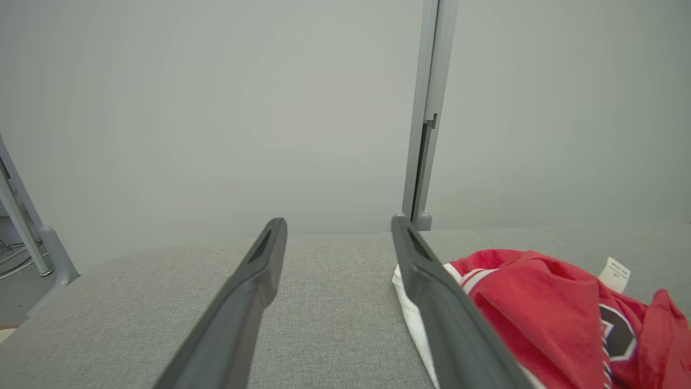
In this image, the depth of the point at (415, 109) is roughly 25 inches.
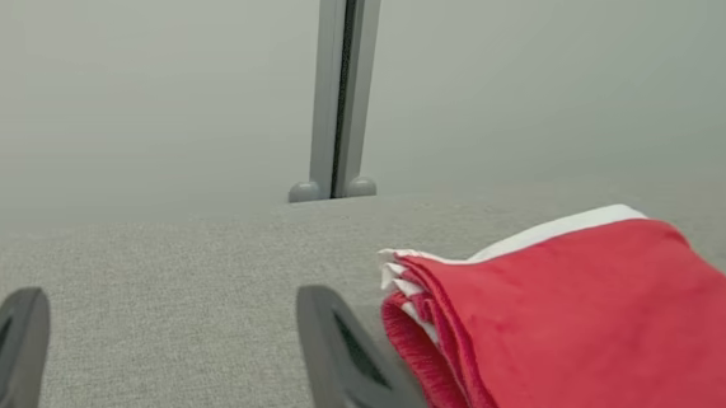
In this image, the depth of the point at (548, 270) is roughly 12 inches.
